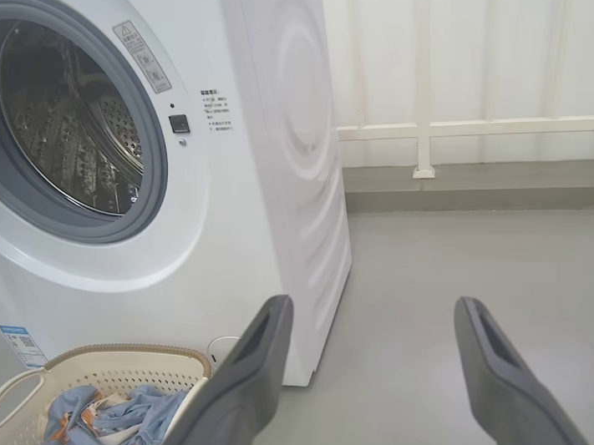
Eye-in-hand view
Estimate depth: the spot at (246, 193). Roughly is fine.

21 inches

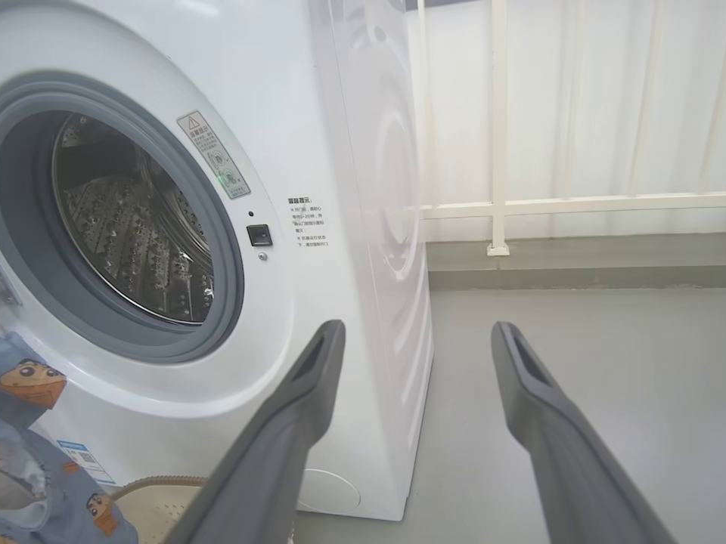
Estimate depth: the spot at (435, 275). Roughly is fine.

46 inches

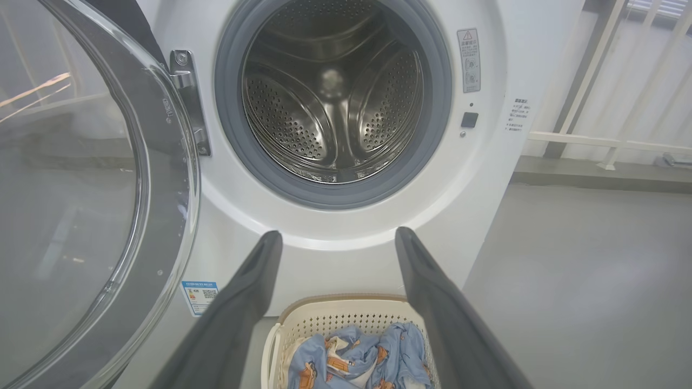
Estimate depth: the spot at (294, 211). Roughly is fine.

18 inches

